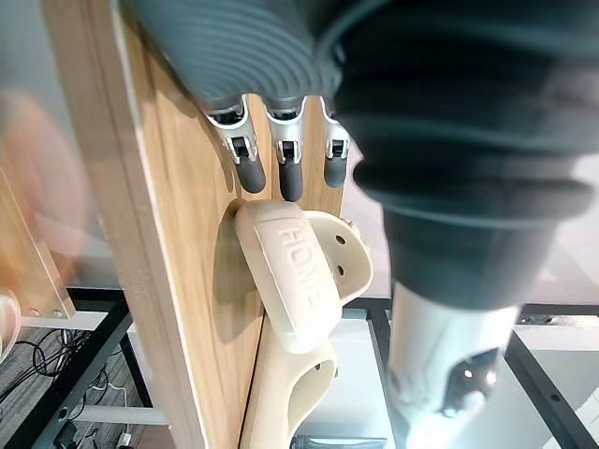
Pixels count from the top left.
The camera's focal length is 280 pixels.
Report the depth value at the spot at column 271, row 80. (in centimetres) Round it.
Approx. 7 centimeters.
The spot at column 448, row 271 and the spot at column 173, row 112: distance, in centimetres? Round it.
Approx. 8 centimeters.
is the camera less than 21 centimeters away from the spot at column 175, row 323
Yes.
the depth at the spot at column 51, row 282, in centimetres? Round it.
Approx. 34 centimeters.
What's the range from the camera to the spot at column 448, row 271, in centimetres? Round it.
Approx. 6 centimeters.
How far is the spot at column 96, row 181 from where the picture was taken, in centimetres? Round it.
Approx. 7 centimeters.
